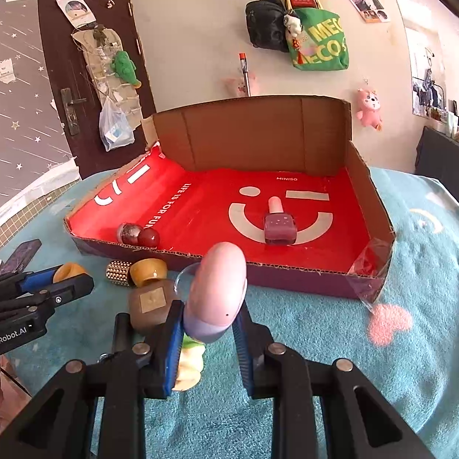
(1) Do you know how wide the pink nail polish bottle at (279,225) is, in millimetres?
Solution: Looks like 32 mm.
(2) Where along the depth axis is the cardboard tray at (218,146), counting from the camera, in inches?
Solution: Somewhere near 15.1 in.
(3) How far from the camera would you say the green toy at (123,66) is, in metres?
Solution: It's roughly 0.902 m from the lens.
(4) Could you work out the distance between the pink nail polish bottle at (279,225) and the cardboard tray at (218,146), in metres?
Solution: roughly 0.234 m
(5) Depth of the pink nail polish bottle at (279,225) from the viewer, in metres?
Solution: It's 0.225 m away.
